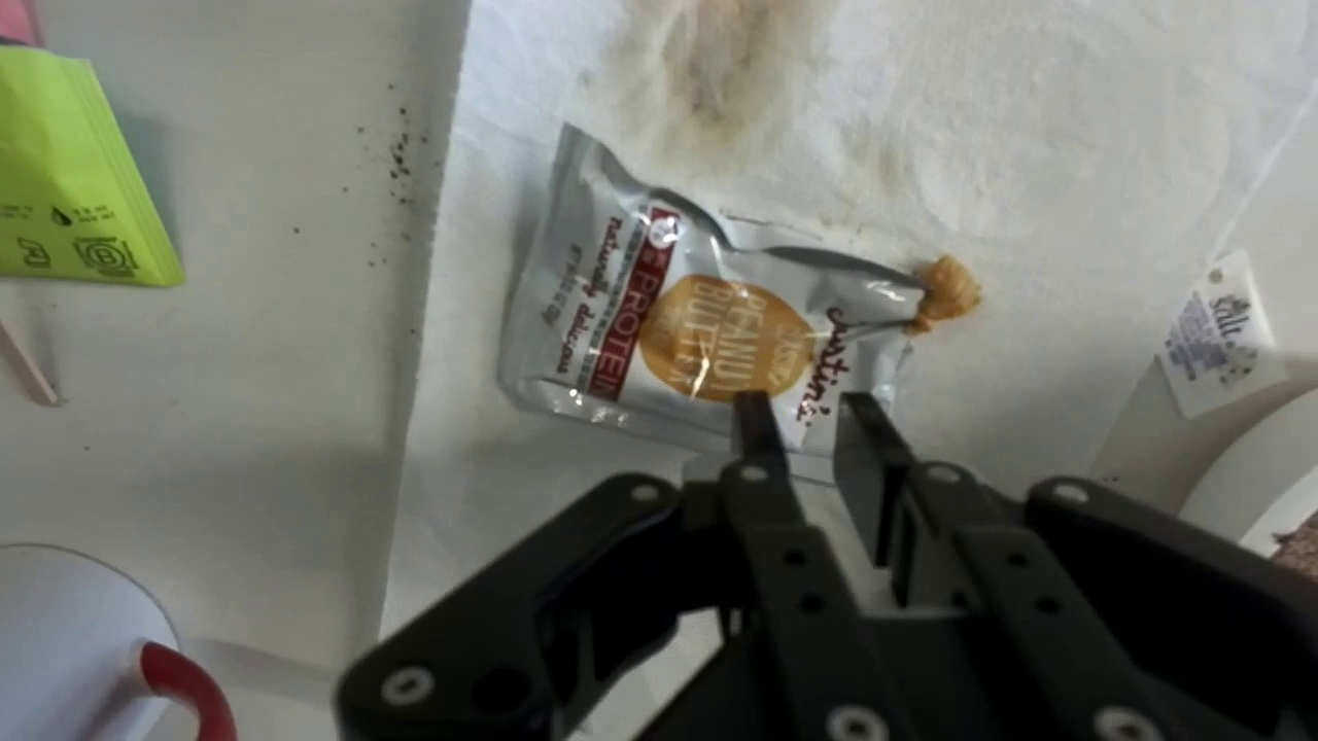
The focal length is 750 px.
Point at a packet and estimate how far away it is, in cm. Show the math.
Location: (710, 328)
Opposite edges: (526, 259), (897, 369)
Size in pixels = sqrt((897 - 526)**2 + (369 - 259)**2) = 387 px
Actual size ~ 9.8 cm
Distance from the camera = focal length * actual size / size in pixels = 750 * 9.8 / 387 = 19.0 cm
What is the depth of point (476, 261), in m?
0.189
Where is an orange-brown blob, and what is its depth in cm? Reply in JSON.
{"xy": [950, 294], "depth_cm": 18.5}
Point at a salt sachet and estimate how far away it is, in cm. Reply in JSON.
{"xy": [1223, 340], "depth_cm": 19.1}
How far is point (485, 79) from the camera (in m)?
0.173
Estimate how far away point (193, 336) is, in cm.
19.9
